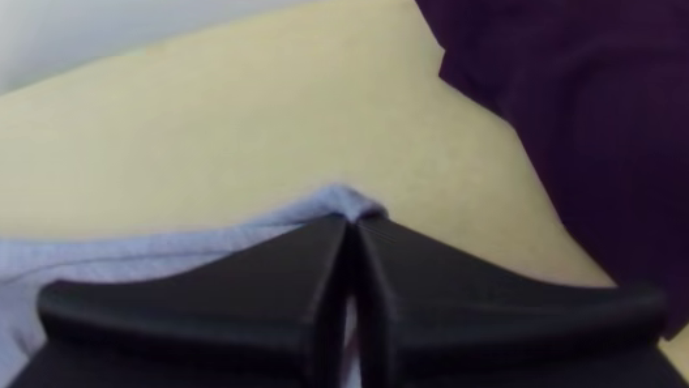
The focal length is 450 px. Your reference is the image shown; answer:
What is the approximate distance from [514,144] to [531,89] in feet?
0.14

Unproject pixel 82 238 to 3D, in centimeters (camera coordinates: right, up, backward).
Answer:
(-22.7, -4.9, -34.5)

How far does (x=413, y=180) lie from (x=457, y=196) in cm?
3.1

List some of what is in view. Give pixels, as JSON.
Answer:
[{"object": "t-shirt", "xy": [107, 256]}]

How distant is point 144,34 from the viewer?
0.57 meters

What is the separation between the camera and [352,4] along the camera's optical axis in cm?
39.3

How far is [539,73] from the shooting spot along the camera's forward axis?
230 mm

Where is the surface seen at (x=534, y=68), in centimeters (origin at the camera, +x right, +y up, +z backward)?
(10.9, 6.8, -23.2)

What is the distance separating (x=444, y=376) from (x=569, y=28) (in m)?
0.25

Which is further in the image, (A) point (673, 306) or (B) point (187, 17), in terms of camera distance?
(B) point (187, 17)

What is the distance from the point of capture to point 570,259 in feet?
0.71

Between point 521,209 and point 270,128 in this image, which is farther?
point 270,128

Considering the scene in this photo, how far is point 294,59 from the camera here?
0.38 metres

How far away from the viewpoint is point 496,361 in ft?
0.14

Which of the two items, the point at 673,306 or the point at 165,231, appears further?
the point at 165,231

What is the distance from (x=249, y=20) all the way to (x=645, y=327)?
0.46 meters

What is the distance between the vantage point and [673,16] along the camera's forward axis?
201mm

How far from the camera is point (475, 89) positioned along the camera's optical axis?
279 mm
